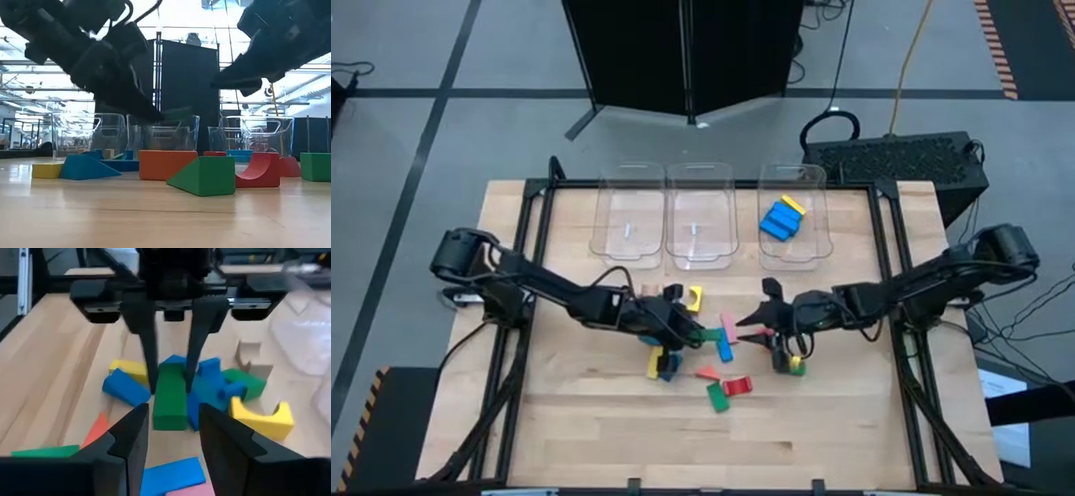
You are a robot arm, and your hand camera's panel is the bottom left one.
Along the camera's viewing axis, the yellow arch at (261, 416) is 23.9 cm out.
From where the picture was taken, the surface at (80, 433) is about 25.4 cm away.
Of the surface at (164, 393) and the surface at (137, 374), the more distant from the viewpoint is the surface at (137, 374).
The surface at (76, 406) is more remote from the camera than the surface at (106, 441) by 21.5 cm.
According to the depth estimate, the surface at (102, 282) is 19.4 cm from the camera.
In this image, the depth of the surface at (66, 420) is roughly 26.7 cm.
